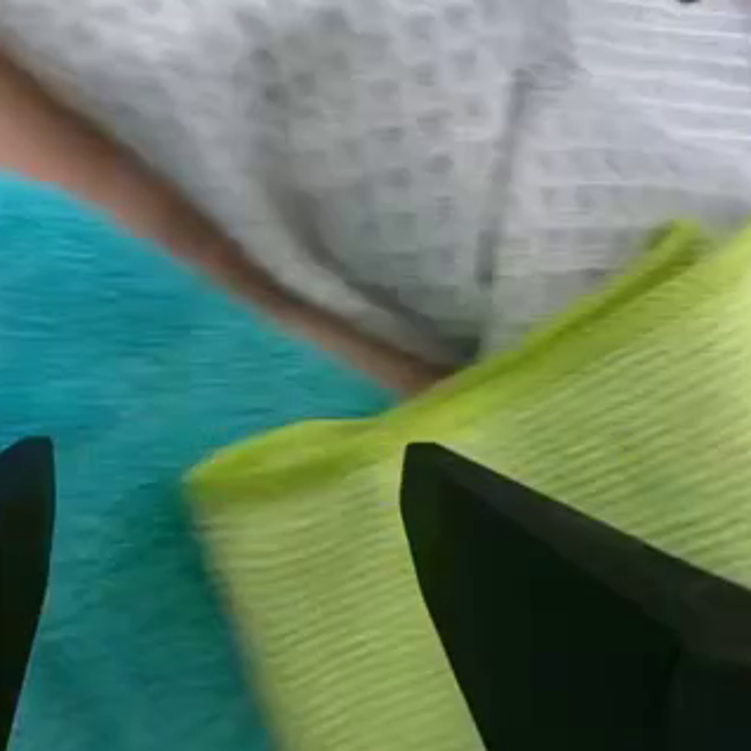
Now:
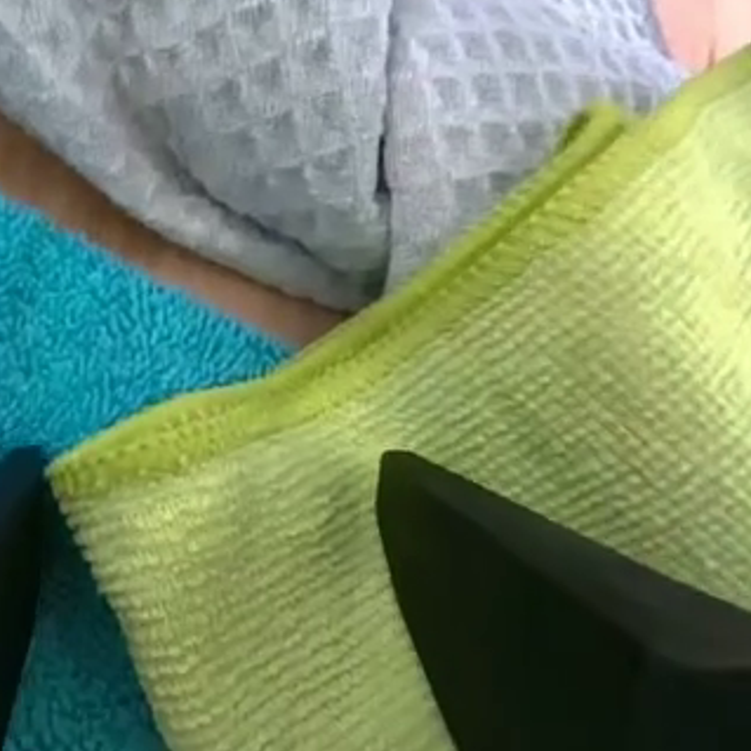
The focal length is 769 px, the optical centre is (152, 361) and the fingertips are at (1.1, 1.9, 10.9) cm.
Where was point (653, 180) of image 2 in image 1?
[717, 293]
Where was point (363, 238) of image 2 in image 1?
[465, 313]
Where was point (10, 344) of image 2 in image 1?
[163, 369]
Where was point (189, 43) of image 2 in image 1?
[333, 150]
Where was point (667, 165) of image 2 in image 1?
[732, 281]
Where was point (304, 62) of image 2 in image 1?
[429, 171]
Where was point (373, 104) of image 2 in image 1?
[483, 208]
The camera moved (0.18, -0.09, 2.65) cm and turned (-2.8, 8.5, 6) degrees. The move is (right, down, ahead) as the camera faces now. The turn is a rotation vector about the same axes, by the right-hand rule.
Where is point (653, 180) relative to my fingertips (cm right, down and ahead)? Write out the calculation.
Same point in image 1: (717, 293)
Lens distortion: small
With the camera's turn undone = (717, 293) rotated by (2.8, -8.5, -6) degrees = (550, 214)
Parallax in x = 550 - 653 = -103 px
Pixels from centre = 550 - 152 = 398 px
Depth = (focal length * move right - pixels from centre * move ahead) / parallax = (769 * 0.18 - 398 * 2.65) / (-103) = (138.42 - 1054.7) / (-103) = -916.28 / (-103) = 8.9 cm
Right of the camera = (x - centre x) * depth / focal length = (653 - 152) * 8.9 / 769 = 5.8 cm
Down from the camera = (y - centre y) * depth / focal length = (180 - 361) * 8.9 / 769 = -2.1 cm
From the fingertips = (right, down, depth) - fingertips = (5.8, -2.1, 8.9) - (1.1, 1.9, 10.9) = (4.7, -4.0, -2.0) cm
Between the fingers? no
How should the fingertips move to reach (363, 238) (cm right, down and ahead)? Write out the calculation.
Same point in image 1: (465, 313)
Lens distortion: small
With the camera's turn undone = (465, 313) rotated by (2.8, -8.5, -6) degrees = (332, 253)
Parallax in x = 332 - 363 = -31 px
Pixels from centre = 332 - 152 = 180 px
Depth = (focal length * move right - pixels from centre * move ahead) / parallax = (769 * 0.18 - 180 * 2.65) / (-31) = (138.42 - 477) / (-31) = -338.58 / (-31) = 10.9 cm
Right of the camera = (x - centre x) * depth / focal length = (363 - 152) * 10.9 / 769 = 3.0 cm
Down from the camera = (y - centre y) * depth / focal length = (238 - 361) * 10.9 / 769 = -1.7 cm
From the fingertips = (right, down, depth) - fingertips = (3.0, -1.7, 10.9) - (1.1, 1.9, 10.9) = (1.9, -3.6, 0.0) cm
Between the fingers? no
